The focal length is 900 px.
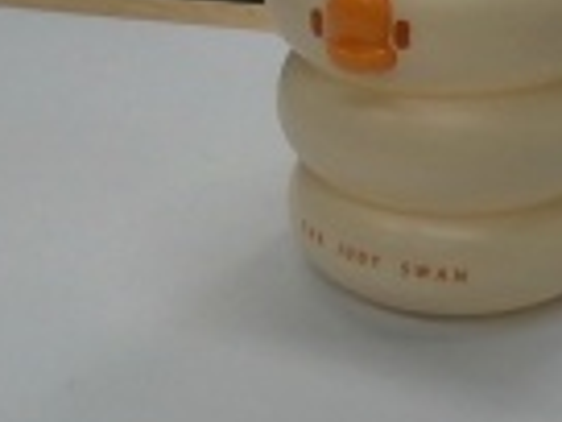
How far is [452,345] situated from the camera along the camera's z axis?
0.776 ft

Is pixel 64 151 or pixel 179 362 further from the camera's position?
pixel 64 151

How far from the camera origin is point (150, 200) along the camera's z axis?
1.077ft

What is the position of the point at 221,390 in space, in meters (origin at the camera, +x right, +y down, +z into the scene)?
(-0.015, 0.047, 0.231)

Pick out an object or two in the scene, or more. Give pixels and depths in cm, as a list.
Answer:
- small orange duck-like knob (361, 22): 20.6 cm

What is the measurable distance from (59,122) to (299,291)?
0.590ft

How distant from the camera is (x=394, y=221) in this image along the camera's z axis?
0.767 ft

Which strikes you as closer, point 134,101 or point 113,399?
point 113,399

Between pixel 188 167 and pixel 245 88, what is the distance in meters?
0.076

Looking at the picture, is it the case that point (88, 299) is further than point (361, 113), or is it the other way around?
point (88, 299)

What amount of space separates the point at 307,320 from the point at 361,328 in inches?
0.64

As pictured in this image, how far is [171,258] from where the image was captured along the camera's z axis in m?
0.291

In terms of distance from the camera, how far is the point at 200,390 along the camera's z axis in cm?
23.2

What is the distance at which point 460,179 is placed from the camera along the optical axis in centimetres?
22.0

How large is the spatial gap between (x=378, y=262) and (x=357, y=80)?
0.162 ft

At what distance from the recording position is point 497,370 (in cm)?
22.5

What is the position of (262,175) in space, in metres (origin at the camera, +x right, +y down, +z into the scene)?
(-0.006, -0.012, 0.336)

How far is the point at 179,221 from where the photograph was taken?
1.023 feet
